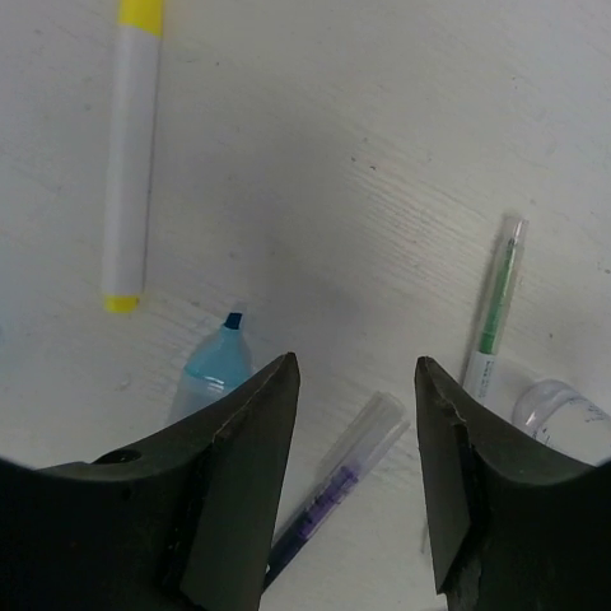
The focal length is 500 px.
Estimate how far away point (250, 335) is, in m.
0.188
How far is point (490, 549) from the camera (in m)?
0.058
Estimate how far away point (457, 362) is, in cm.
20.3
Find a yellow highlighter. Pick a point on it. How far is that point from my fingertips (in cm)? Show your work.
Where the fingertips would meet: at (356, 368), depth ≈ 14.9 cm
Yellow highlighter: at (131, 105), depth ≈ 16.2 cm
Forward = object depth - fingertip depth = 16.2 - 14.9 = 1.3 cm
Right of the fingertips ≈ -7.4 cm
Down from the fingertips ≈ -8.5 cm
Total distance = √(forward² + right² + down²) = √(1.3² + (-7.4)² + (-8.5)²) = 11.3 cm
